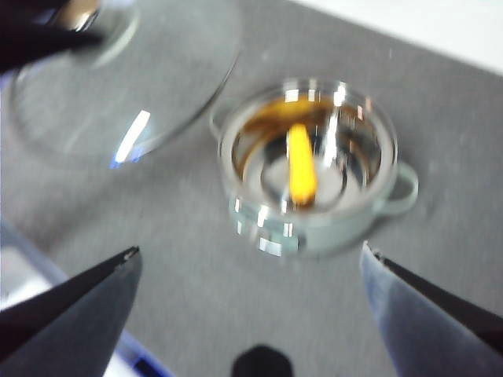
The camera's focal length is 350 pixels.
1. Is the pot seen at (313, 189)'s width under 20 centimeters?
no
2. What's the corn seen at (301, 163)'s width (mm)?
39 millimeters
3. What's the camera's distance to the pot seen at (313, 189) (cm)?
52.7 centimeters
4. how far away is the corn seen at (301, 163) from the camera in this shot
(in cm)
53.8 centimeters
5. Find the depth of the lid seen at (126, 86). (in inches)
29.9 inches
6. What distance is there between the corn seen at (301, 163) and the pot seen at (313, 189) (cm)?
4.4 centimeters
